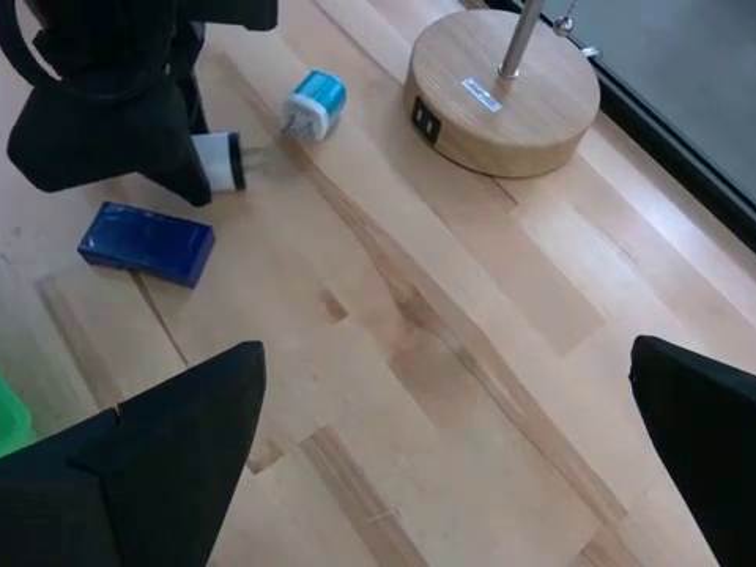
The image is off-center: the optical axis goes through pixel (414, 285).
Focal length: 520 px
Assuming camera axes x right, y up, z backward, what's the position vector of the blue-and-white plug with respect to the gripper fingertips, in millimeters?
[-70, 129, -218]
